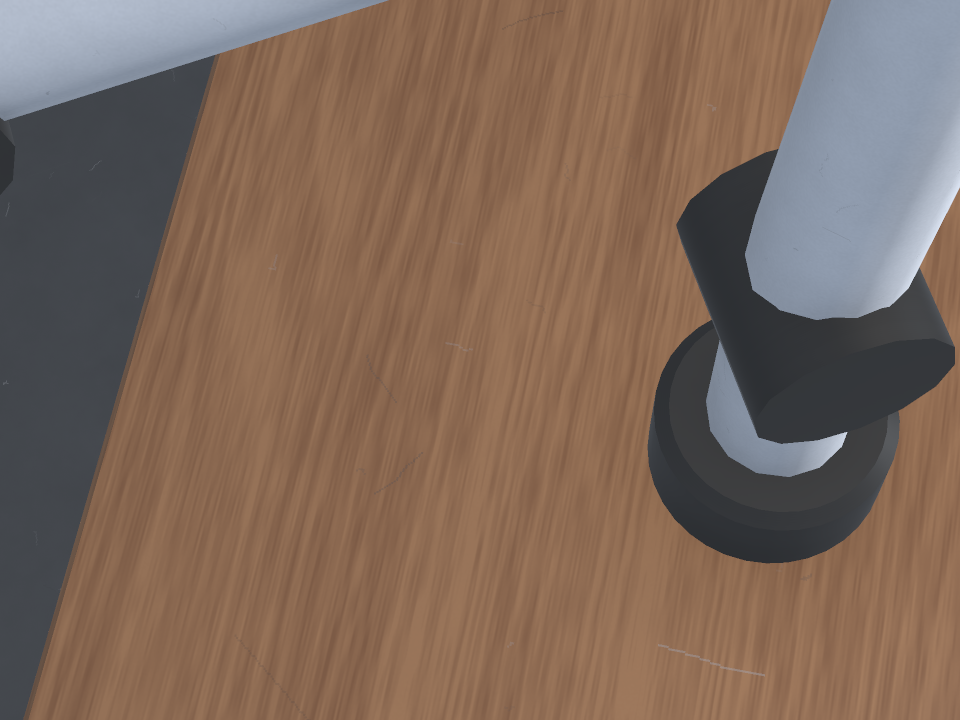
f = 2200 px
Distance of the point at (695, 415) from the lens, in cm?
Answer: 62.3
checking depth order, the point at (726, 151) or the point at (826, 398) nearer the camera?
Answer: point at (826, 398)
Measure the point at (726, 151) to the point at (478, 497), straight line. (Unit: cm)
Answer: 14.2
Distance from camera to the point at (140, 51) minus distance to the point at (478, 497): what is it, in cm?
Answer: -24.9
